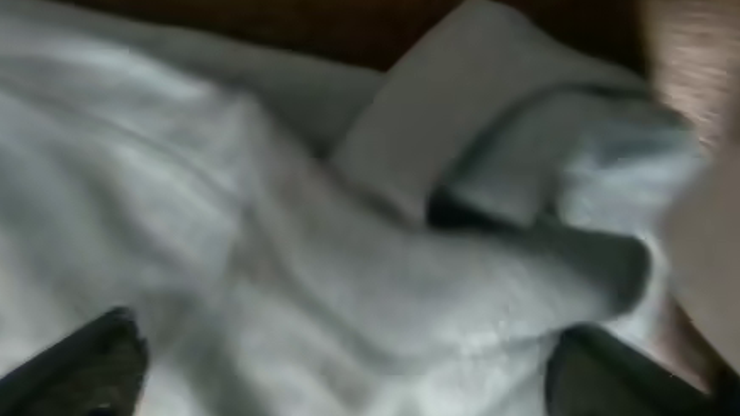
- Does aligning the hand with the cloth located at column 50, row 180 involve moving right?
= No.
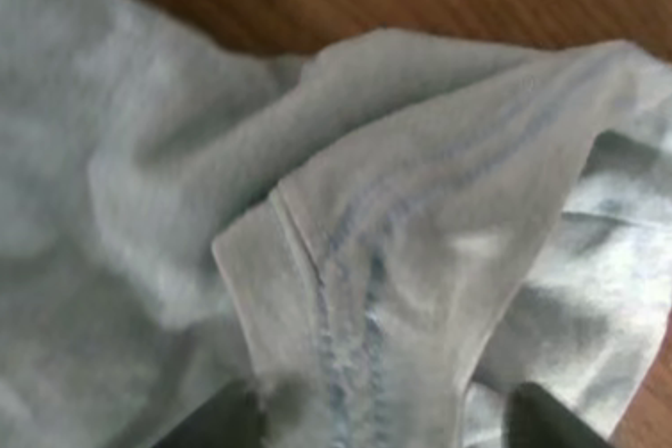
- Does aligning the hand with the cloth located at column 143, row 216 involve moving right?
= No.
